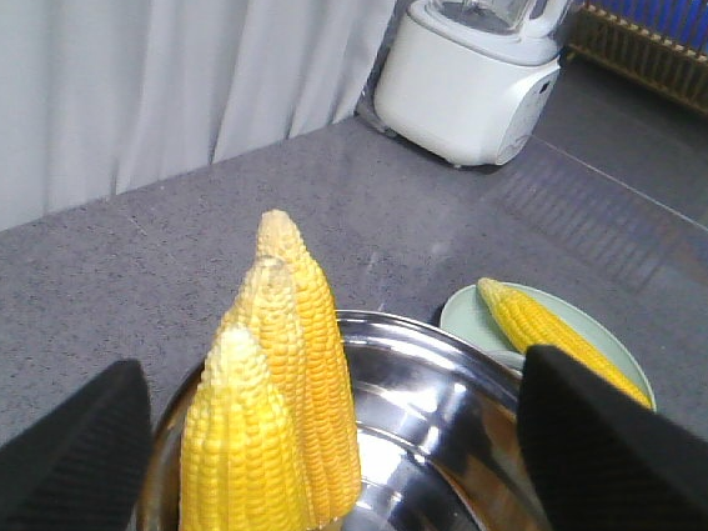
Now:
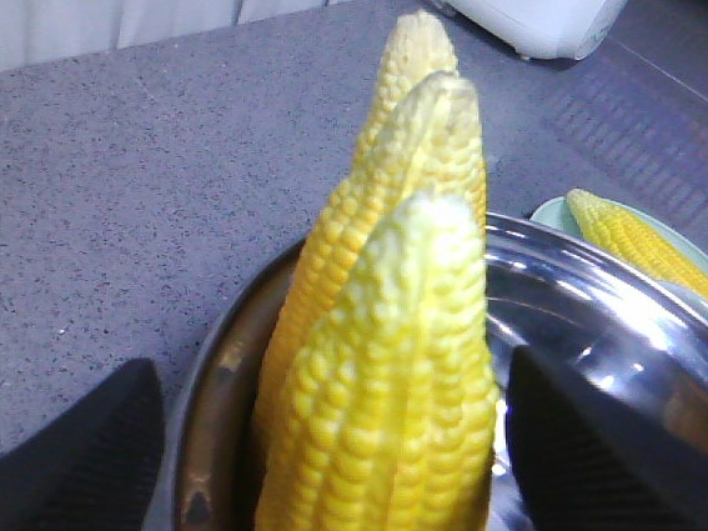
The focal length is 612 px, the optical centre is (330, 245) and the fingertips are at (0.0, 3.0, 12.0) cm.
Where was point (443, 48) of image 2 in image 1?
[288, 229]
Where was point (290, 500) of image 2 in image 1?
[187, 484]
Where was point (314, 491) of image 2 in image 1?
[195, 476]
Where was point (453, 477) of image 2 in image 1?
[259, 462]
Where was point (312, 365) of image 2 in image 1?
[191, 413]
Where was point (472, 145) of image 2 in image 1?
[285, 291]
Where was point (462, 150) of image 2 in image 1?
[279, 294]
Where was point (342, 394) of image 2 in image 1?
[203, 424]
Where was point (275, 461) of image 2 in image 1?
[182, 469]
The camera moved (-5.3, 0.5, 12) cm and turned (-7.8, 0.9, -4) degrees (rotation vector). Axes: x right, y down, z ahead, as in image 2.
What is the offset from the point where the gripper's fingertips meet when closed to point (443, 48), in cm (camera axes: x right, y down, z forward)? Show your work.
Match in image 1: (288, 229)
Lens distortion: small
Without the rotation = (288, 229) rotated by (7.8, -0.9, 4) degrees = (282, 142)
Parallax in x = 282 - 443 = -161 px
Pixels from centre = 282 - 330 = -48 px
Depth = (focal length * move right - pixels from centre * move ahead) / parallax = (612 * (-5.3) - (-48) * 12) / (-161) = (-3243.6 - (-576)) / (-161) = -2667.6 / (-161) = 16.6 cm
Right of the camera = (x - centre x) * depth / focal length = (443 - 330) * 16.6 / 612 = 3.1 cm
Down from the camera = (y - centre y) * depth / focal length = (48 - 245) * 16.6 / 612 = -5.3 cm
From the fingertips = (right, down, depth) - fingertips = (3.1, -5.3, 16.6) - (0.0, 3.0, 12.0) = (3.1, -8.3, 4.6) cm
Between the fingers? no
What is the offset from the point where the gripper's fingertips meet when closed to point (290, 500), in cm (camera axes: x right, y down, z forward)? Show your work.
Match in image 1: (187, 484)
Lens distortion: small
Without the rotation = (187, 484) rotated by (7.8, -0.9, 4) degrees = (170, 383)
Parallax in x = 170 - 290 = -120 px
Pixels from centre = 170 - 330 = -160 px
Depth = (focal length * move right - pixels from centre * move ahead) / parallax = (612 * (-5.3) - (-160) * 12) / (-120) = (-3243.6 - (-1920)) / (-120) = -1323.6 / (-120) = 11.0 cm
Right of the camera = (x - centre x) * depth / focal length = (290 - 330) * 11.0 / 612 = -0.7 cm
Down from the camera = (y - centre y) * depth / focal length = (500 - 245) * 11.0 / 612 = 4.6 cm
From the fingertips = (right, down, depth) - fingertips = (-0.7, 4.6, 11.0) - (0.0, 3.0, 12.0) = (-0.7, 1.6, -1.0) cm
Between the fingers? maybe
